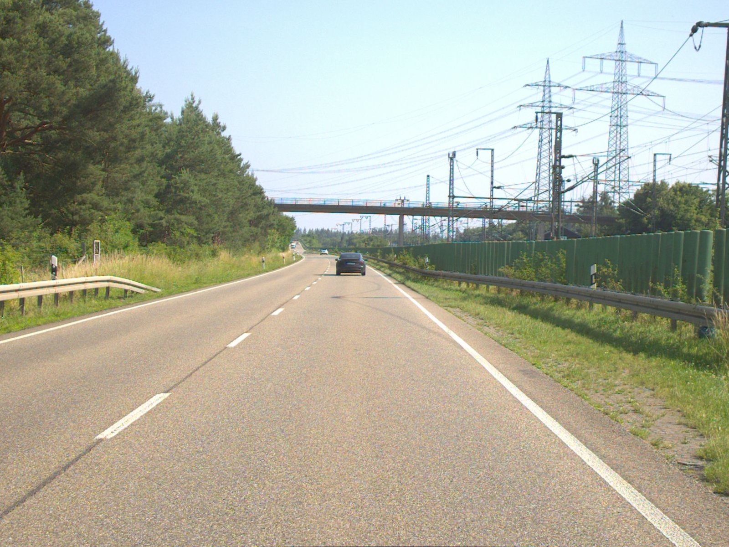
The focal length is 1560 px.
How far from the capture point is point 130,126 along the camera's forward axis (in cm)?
7142

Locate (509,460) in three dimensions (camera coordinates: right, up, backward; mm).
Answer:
(1058, -1350, -11367)

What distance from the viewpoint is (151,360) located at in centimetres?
2118

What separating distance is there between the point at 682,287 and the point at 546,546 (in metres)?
21.0

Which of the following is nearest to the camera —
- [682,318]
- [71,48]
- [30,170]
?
[682,318]

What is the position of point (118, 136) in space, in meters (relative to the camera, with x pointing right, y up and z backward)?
(-11.18, 6.19, -71.03)

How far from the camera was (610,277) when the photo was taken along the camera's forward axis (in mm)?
35791

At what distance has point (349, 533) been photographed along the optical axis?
8401mm

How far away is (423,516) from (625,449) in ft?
11.8

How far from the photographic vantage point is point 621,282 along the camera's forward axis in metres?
35.7

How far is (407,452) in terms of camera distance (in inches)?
462

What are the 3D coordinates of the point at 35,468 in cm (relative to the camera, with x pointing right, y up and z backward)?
(-226, -133, -1077)

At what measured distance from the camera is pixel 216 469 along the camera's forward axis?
35.8 ft

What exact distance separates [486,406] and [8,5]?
5654cm

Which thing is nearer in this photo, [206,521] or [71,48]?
[206,521]

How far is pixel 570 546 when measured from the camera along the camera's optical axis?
8141 mm

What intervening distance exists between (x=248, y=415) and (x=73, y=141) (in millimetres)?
67205

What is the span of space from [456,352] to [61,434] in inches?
440

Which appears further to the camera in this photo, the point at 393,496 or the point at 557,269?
the point at 557,269

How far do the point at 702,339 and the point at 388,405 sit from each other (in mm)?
11415

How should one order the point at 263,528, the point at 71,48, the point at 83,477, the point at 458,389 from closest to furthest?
the point at 263,528
the point at 83,477
the point at 458,389
the point at 71,48

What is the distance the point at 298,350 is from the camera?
2348 centimetres

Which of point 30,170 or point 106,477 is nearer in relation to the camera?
point 106,477
